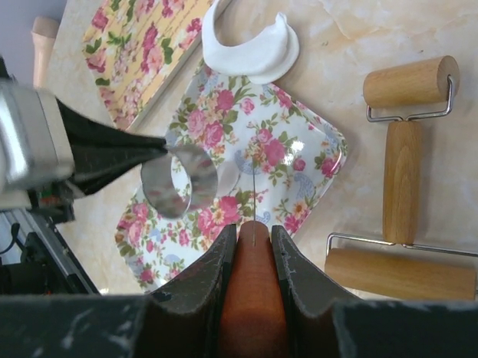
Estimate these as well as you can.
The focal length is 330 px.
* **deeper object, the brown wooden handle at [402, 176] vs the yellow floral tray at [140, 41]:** yellow floral tray
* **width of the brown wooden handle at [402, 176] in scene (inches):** 1.0
